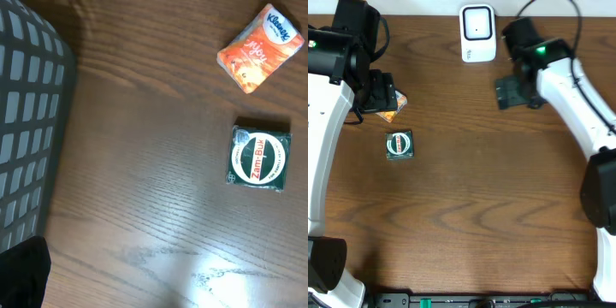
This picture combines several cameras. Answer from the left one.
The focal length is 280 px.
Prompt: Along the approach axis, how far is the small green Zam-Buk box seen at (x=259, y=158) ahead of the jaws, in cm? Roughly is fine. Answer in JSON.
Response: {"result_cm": 19}

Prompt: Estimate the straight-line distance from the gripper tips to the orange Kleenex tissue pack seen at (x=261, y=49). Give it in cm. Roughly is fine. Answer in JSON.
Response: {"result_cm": 24}

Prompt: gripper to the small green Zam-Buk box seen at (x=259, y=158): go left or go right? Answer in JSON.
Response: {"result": "right"}

